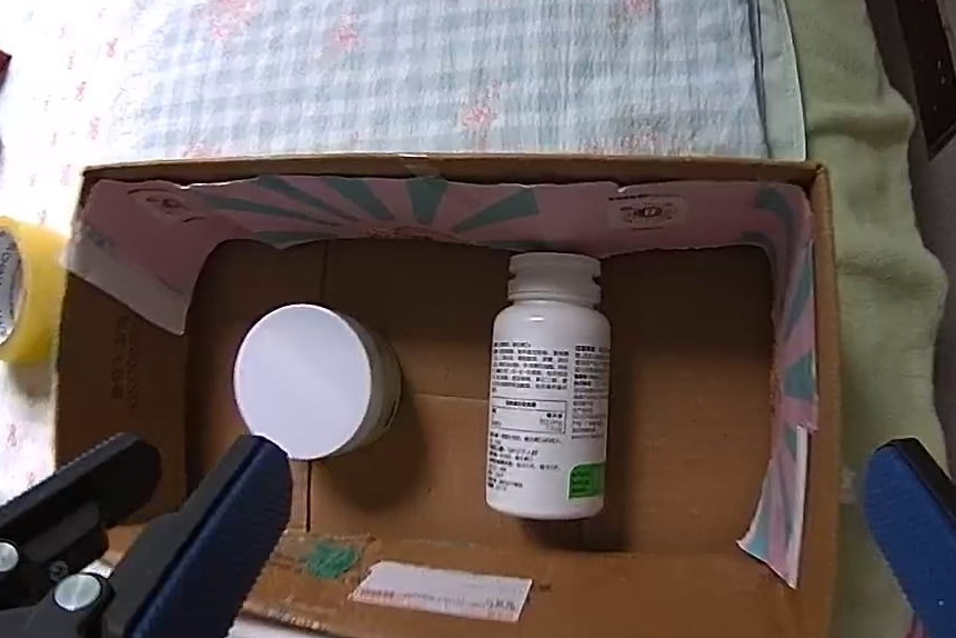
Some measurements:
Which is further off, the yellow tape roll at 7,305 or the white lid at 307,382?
yellow tape roll
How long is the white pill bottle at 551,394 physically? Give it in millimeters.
108
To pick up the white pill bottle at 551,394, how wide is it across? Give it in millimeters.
48
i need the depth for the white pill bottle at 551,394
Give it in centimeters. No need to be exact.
26
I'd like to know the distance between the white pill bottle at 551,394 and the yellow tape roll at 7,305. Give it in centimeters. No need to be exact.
41
